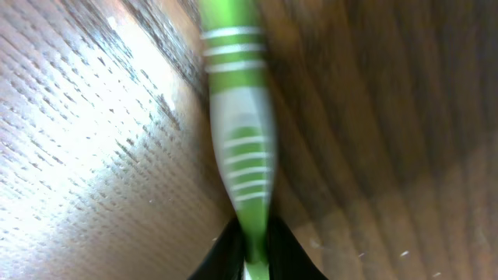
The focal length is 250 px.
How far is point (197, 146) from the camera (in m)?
0.078
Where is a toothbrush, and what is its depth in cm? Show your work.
Location: (243, 131)
Edge pixels: (213, 141), (273, 135)
Size in the image = √((273 − 213)² + (141 − 135)²) = 60 px
True size ≈ 1.8 cm
Depth = focal length × true size ÷ size in the image = 250 × 1.8 ÷ 60 = 7.5 cm
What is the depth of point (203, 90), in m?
0.069
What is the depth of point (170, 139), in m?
0.076
